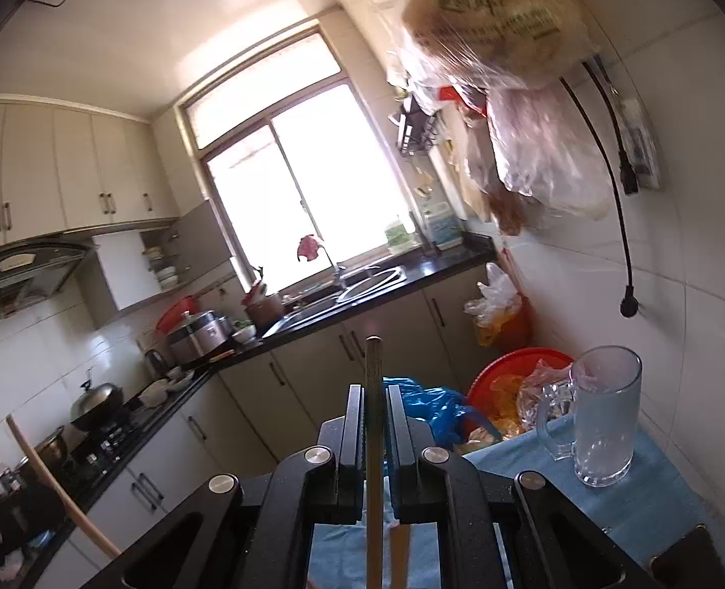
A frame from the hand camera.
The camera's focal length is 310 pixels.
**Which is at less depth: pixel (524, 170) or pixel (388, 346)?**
Pixel (524, 170)

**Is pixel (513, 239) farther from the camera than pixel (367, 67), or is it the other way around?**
Pixel (367, 67)

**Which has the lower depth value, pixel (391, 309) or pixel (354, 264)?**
Pixel (391, 309)

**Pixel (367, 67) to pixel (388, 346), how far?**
1.62 meters

